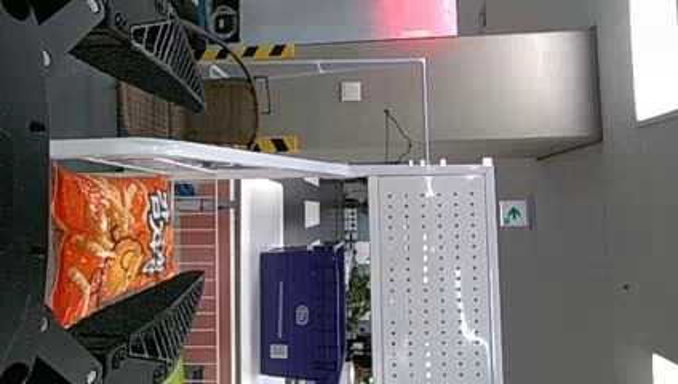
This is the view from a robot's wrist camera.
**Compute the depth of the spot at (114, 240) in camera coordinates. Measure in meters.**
0.34

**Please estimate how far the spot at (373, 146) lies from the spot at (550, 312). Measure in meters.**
1.99

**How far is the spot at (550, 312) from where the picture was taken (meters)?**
2.73

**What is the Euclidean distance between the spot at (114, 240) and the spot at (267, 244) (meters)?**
1.25

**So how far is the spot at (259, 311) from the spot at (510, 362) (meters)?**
2.93

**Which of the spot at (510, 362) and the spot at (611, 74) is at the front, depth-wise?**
spot at (611, 74)

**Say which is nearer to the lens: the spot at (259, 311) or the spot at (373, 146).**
spot at (259, 311)

